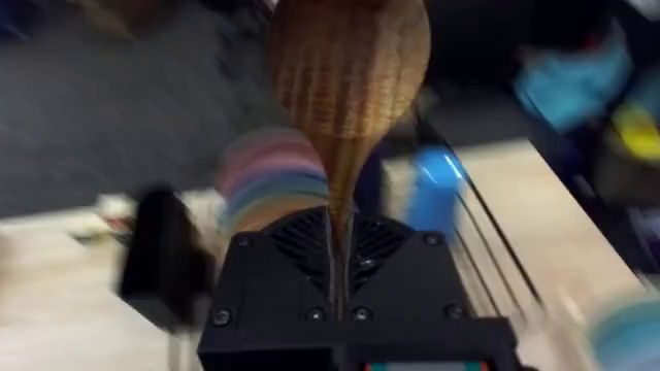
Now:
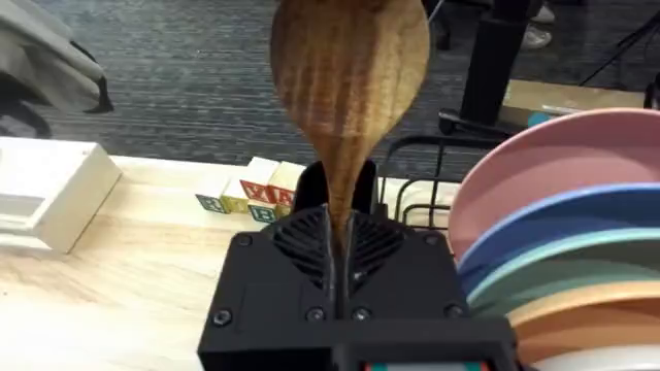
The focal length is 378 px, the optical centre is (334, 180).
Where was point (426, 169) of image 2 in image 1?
hidden
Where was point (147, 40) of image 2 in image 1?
out of view
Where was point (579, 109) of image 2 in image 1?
hidden
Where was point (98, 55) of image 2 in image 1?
out of view
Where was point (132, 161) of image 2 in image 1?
[7, 223]
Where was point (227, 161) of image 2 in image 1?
hidden
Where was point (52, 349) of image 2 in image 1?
out of view
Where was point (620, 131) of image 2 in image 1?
[285, 148]
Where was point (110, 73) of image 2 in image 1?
out of view
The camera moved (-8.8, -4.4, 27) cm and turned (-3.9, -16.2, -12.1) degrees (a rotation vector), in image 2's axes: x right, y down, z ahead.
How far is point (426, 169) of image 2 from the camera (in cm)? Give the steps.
In image 1: hidden, so can't triangulate
Depth ≈ 160.0 cm
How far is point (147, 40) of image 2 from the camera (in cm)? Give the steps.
In image 1: out of view, so can't triangulate
Depth ≈ 256.9 cm
